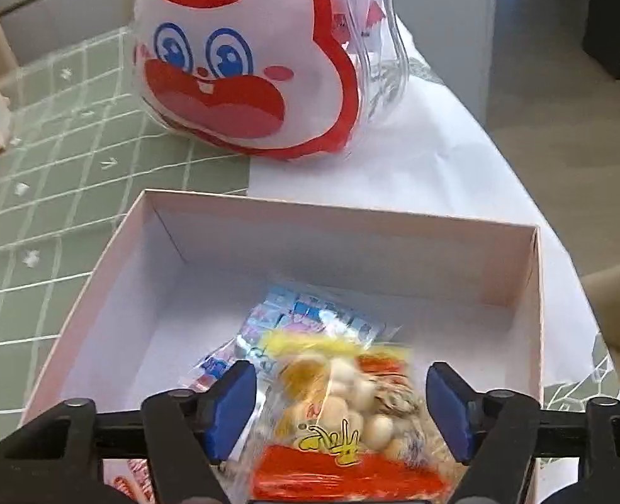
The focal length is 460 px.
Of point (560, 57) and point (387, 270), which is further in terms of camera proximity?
point (560, 57)

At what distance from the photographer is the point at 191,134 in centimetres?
36.2

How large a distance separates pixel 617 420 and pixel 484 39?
142.5cm

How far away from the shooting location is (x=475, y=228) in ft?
0.64

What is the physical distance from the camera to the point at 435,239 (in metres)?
0.21

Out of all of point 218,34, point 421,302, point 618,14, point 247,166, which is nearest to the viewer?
point 421,302

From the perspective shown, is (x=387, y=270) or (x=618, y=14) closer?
(x=387, y=270)

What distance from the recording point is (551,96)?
1.61 meters

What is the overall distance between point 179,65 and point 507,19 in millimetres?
2319

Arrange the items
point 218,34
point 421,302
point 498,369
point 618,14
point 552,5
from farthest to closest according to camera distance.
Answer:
point 552,5, point 618,14, point 218,34, point 421,302, point 498,369

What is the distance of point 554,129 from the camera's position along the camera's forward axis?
148.8 cm

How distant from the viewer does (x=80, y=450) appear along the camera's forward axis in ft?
0.23

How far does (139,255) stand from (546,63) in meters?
2.06

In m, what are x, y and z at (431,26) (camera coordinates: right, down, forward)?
(0.341, -0.651, 1.210)

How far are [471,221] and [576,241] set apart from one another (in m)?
1.22

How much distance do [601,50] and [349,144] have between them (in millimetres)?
2049

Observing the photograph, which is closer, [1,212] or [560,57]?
[1,212]

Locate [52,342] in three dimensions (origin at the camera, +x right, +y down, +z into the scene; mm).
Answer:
(-166, 57, 265)

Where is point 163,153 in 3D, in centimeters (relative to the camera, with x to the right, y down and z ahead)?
(-12.0, -8.1, 36.6)

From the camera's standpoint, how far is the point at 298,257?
0.24 m

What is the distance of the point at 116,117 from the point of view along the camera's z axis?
418 millimetres

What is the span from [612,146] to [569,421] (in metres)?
1.73

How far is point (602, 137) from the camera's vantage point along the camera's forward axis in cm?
144.1
